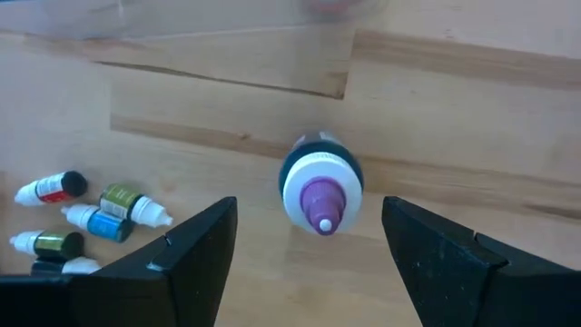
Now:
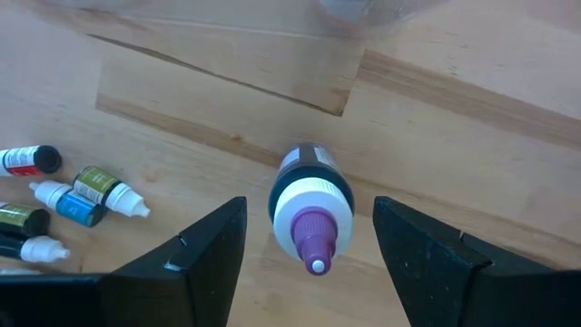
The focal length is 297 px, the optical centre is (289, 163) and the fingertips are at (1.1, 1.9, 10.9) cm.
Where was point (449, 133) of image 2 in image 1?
[454, 97]
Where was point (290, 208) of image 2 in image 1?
[296, 181]
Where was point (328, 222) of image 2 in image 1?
[335, 189]
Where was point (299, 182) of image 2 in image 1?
[303, 158]
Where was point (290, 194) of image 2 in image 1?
[294, 169]
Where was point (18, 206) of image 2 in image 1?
[54, 232]
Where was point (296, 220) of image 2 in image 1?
[303, 190]
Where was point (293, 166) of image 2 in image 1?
[298, 147]
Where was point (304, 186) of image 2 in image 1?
[308, 159]
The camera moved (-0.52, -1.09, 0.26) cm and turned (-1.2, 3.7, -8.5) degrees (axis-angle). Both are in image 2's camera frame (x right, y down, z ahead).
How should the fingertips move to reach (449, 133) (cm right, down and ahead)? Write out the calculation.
In image 1: (454, 97)
Lens distortion: small
With the camera's turn undone = (454, 97) rotated by (1.2, -3.7, 8.5) degrees = (438, 116)
Disparity in y = 116 − 133 = -17 px
Pixels from centre = 116 − 163 = -47 px
Depth = (focal length × move down − pixels from centre × move ahead) / disparity = (297 × (-1.09) − (-47) × 0.26) / (-17) = (-323.73 − (-12.22)) / (-17) = -311.51 / (-17) = 18.3 cm
Right of the camera = (x − centre x) × depth / focal length = (449 − 289) × 18.3 / 297 = 9.9 cm
Down from the camera = (y − centre y) × depth / focal length = (133 − 163) × 18.3 / 297 = -1.8 cm
From the fingertips = (right, down, depth) − fingertips = (9.9, -1.8, 18.3) − (1.1, 1.9, 10.9) = (8.8, -3.7, 7.4) cm
Between the fingers? no
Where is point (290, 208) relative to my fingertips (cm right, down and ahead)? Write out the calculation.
In image 1: (296, 181)
Lens distortion: small
With the camera's turn undone = (296, 181) rotated by (1.2, -3.7, 8.5) degrees = (275, 174)
Disparity in y = 174 − 208 = -34 px
Pixels from centre = 174 − 163 = 11 px
Depth = (focal length × move down − pixels from centre × move ahead) / disparity = (297 × (-1.09) − 11 × 0.26) / (-34) = (-323.73 − 2.86) / (-34) = -326.59 / (-34) = 9.6 cm
Right of the camera = (x − centre x) × depth / focal length = (290 − 289) × 9.6 / 297 = 0.0 cm
Down from the camera = (y − centre y) × depth / focal length = (208 − 163) × 9.6 / 297 = 1.5 cm
From the fingertips = (right, down, depth) − fingertips = (0.0, 1.5, 9.6) − (1.1, 1.9, 10.9) = (-1.1, -0.4, -1.3) cm
Between the fingers? yes
